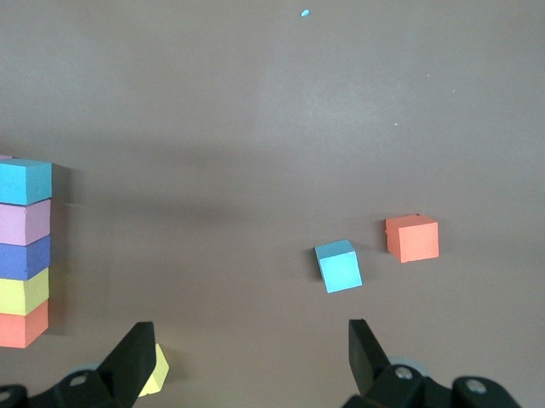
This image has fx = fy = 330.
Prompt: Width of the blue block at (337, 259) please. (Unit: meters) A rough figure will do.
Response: I'd put it at 0.06 meters.

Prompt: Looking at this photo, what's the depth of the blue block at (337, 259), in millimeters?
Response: The camera is 520 millimeters from the blue block at (337, 259).

